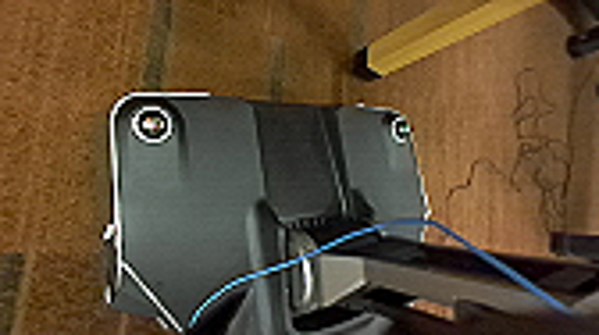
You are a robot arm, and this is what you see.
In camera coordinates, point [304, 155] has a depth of 25.9 inches.
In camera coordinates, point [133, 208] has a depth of 18.1 inches.
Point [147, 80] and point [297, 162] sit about 16.3 inches from each other.
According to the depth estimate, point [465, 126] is 56.3 inches from the camera.
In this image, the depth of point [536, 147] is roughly 70.5 inches.
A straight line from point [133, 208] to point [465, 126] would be 54.8 inches long.
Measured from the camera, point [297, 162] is 25.3 inches away.
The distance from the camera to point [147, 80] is 29.6 inches.
